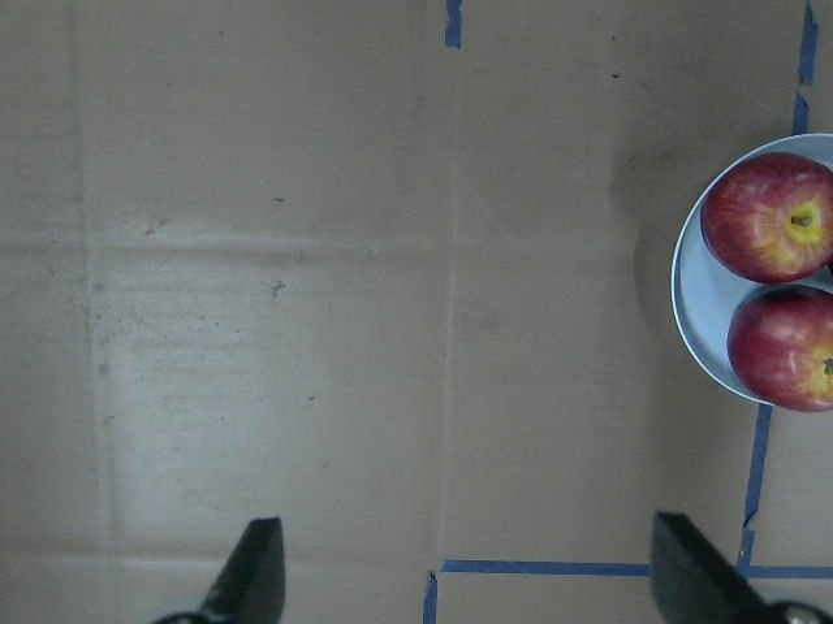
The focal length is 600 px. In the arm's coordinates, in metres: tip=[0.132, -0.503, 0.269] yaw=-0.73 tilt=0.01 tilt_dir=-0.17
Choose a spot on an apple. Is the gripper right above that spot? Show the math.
Apple: pixel (768, 213)
Spot straight below the gripper: (435, 358)
Gap right in the image ≈ 0.189 m
Gap up in the image ≈ 0.093 m
Image right, in the arm's axes = (cos(yaw), sin(yaw)) = (cos(-0.73), sin(-0.73)) = (0.745, -0.667)
Image up, in the arm's axes = (-sin(yaw), cos(yaw)) = (0.667, 0.745)
Move = gap right × image right + gap up × image up = 0.189 × (0.745, -0.667) + 0.093 × (0.667, 0.745) = (0.203, -0.057) m
Target = tip + move = (0.132, -0.503) + (0.203, -0.057) = (0.335, -0.560) m
Distance to move = √(0.203² + (-0.057)²) = 0.211 m
Lined up (within 0.02 m)? 0.211 ≥ 0.02, so no
